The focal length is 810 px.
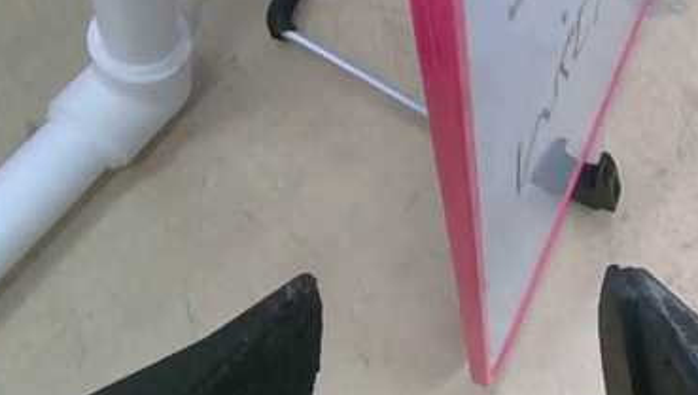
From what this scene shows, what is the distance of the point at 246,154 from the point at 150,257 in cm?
5.4

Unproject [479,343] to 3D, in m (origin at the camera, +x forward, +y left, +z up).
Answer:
(0.246, -0.040, -0.044)

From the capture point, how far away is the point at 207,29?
35.7 centimetres

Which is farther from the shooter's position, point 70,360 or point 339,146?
point 339,146

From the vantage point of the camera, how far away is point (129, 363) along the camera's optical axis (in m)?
0.314

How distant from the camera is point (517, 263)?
0.255 m

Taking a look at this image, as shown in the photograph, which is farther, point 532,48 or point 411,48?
point 411,48

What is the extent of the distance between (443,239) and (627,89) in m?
0.126

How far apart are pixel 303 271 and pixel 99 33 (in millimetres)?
114

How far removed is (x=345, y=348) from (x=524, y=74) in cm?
18.7

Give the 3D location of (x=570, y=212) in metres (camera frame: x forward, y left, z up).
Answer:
(0.361, -0.101, -0.007)

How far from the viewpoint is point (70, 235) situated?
32.4 centimetres

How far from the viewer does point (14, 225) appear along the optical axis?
301 millimetres

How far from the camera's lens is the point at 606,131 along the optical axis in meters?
0.376

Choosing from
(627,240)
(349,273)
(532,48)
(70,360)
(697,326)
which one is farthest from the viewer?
(627,240)

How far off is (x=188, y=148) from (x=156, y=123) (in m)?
0.023

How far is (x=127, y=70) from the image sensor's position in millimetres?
295

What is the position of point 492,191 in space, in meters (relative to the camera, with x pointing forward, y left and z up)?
(0.175, -0.031, 0.001)

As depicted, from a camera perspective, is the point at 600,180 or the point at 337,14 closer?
the point at 600,180

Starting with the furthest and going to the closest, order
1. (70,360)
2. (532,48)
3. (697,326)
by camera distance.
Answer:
(70,360), (532,48), (697,326)

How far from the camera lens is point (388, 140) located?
35.6 cm

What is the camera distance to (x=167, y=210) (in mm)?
332
